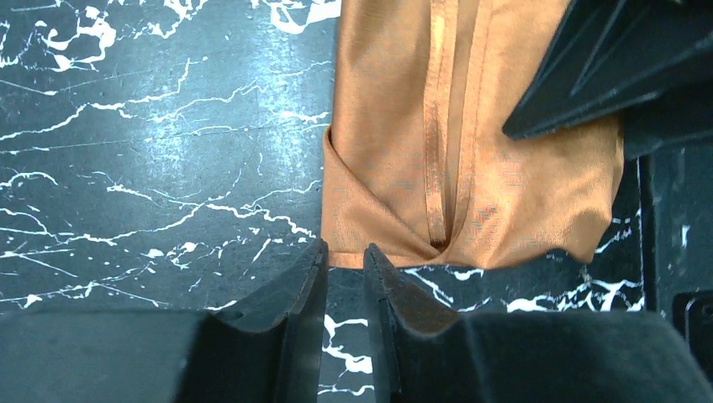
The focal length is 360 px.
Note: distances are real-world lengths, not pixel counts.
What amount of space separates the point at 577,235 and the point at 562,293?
3.00 inches

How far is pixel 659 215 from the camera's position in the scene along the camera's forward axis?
0.23 metres

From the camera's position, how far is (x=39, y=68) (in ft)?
0.70

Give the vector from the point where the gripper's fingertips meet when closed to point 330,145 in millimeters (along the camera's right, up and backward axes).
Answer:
(-8, 51, -52)

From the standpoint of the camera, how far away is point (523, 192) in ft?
0.66

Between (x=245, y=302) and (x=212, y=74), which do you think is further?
(x=212, y=74)

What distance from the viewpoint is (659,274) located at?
233 millimetres

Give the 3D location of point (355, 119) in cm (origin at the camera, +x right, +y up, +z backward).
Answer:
(0.3, 4.7, -19.9)

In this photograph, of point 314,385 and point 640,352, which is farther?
point 314,385

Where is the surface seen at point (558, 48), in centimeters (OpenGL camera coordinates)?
(10.1, 7.6, -17.5)

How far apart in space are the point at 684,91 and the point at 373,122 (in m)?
0.15

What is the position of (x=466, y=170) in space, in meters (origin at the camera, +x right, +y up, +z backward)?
(0.068, 0.020, -0.211)

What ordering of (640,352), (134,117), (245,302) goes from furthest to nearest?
1. (134,117)
2. (245,302)
3. (640,352)

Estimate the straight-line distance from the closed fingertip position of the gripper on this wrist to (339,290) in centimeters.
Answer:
8.6

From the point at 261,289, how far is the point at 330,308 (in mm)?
141

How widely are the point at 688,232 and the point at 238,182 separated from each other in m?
0.29

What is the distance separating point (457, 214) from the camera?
0.679ft

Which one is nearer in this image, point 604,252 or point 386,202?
point 386,202

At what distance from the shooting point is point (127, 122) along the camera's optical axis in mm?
216

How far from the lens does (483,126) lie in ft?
0.70

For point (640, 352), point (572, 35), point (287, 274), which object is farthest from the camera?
point (572, 35)

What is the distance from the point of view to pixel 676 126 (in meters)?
0.17

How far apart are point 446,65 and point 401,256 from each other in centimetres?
11.2

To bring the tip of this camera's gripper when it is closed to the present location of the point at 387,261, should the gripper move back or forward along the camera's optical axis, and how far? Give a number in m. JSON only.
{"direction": "back", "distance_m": 0.032}

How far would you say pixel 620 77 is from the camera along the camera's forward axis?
14.7 cm

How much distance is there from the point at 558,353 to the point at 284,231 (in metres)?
0.20

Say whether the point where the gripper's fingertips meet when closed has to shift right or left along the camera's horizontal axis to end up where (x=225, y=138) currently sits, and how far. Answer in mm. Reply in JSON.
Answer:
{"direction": "left", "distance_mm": 72}
